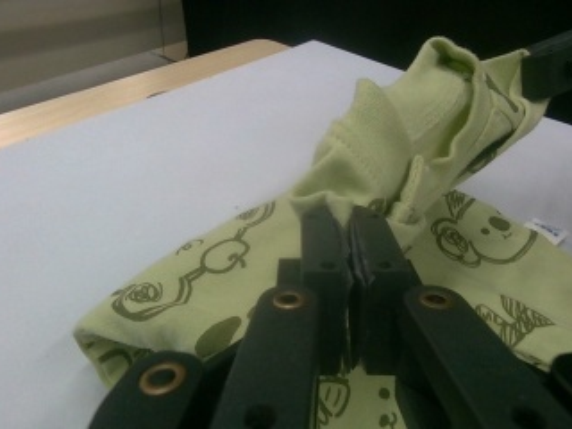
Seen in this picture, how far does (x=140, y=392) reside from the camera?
0.057 meters

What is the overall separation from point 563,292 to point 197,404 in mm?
258

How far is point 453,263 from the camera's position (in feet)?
0.824

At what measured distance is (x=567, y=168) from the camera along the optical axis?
353 mm

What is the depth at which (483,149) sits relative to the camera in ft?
0.594

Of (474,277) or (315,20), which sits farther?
(315,20)

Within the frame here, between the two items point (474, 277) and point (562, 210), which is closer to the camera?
point (474, 277)

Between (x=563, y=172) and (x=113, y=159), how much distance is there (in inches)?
15.72

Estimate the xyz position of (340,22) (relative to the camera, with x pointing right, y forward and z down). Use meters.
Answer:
(0.136, 0.959, -0.480)

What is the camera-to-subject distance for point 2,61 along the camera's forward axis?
3.997 feet

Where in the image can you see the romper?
[406, 134]

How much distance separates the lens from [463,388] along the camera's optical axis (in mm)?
49

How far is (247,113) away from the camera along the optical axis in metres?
0.388

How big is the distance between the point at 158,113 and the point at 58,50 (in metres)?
1.220

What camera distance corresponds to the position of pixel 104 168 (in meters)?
0.307

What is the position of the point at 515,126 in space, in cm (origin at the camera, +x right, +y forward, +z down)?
(11.2, 18.4, -4.3)

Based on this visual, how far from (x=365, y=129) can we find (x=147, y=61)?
1.734 meters

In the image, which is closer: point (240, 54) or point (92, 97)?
point (92, 97)
